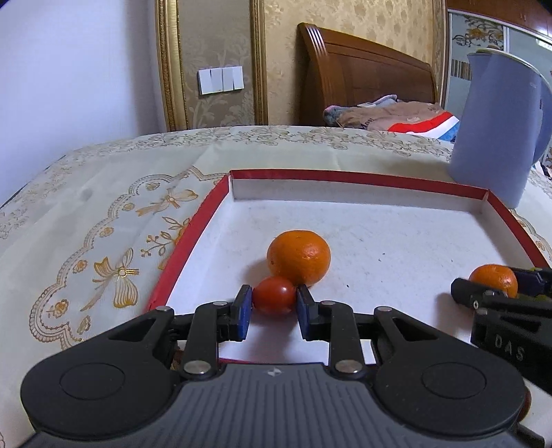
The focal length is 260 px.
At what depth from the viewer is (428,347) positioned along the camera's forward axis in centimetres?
6.1

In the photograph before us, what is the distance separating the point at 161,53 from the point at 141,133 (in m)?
0.29

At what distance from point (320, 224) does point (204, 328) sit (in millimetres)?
179

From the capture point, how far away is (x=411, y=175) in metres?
0.34

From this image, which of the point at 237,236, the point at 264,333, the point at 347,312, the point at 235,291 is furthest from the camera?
the point at 237,236

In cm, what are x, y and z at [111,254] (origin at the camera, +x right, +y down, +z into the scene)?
(-15.7, 2.4, 21.5)

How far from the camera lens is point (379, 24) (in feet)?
3.95

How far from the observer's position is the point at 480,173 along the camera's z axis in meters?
0.29

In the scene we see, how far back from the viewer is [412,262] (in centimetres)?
19.6

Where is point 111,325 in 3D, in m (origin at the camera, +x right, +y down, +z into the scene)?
(-0.116, 0.070, 0.151)

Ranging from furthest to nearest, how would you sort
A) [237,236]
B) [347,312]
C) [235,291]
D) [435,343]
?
[237,236] → [235,291] → [347,312] → [435,343]

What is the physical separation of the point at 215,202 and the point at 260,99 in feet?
2.80

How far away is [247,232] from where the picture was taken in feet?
0.77

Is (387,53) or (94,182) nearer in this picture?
(94,182)

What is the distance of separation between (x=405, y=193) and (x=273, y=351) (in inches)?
8.47

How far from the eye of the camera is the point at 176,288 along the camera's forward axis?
0.521ft

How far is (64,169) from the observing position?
0.43 m

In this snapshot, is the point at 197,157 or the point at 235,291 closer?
the point at 235,291

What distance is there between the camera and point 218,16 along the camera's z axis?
65.1 cm

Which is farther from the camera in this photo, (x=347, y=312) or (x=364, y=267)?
(x=364, y=267)

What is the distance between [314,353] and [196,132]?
511 millimetres

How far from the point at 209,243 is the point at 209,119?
0.77 m

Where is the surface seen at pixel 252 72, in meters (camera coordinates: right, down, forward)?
(-0.078, -0.596, 0.851)
